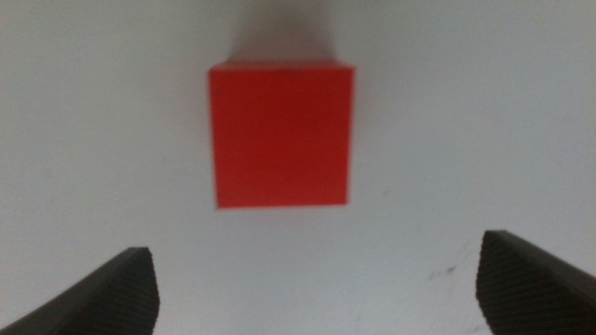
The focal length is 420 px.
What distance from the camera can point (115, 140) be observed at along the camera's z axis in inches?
7.76

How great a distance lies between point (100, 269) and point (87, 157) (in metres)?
0.11

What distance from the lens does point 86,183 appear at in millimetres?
203

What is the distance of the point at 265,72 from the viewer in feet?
0.48

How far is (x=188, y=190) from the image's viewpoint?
0.675 ft

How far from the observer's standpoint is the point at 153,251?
0.21m

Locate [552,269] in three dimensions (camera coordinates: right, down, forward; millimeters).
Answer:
(57, 23, 95)

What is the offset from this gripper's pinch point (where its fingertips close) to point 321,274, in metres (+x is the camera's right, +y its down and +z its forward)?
(0.009, 0.025, 0.103)

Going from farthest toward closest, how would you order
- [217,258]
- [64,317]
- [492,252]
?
[217,258] > [492,252] > [64,317]

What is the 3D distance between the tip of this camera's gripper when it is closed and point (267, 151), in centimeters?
5.3

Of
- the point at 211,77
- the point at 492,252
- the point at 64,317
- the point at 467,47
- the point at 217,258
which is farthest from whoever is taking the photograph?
the point at 217,258

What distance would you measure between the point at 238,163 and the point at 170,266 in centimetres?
9.2

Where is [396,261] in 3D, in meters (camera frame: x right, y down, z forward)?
(0.052, 0.050, 0.223)

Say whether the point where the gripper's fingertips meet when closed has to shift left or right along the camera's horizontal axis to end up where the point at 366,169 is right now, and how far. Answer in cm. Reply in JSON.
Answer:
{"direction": "right", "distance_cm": 3.0}

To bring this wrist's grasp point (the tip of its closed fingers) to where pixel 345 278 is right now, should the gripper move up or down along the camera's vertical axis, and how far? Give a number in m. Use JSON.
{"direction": "down", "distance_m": 0.028}

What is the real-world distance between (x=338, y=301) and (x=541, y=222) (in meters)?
0.11

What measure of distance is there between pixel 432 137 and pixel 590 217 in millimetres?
97

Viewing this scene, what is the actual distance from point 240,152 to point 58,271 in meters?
0.13

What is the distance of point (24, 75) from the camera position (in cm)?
18.7

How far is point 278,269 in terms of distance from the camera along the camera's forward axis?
8.69 inches

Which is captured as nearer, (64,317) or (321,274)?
(64,317)

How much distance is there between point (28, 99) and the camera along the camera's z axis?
19.0cm

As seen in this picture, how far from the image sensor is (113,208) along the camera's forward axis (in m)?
0.21

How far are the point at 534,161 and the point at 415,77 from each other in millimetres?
74

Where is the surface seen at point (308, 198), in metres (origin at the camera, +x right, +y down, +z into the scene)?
(0.004, 0.012, 0.165)

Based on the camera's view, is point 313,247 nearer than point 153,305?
No

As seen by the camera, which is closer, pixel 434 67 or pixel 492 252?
pixel 492 252
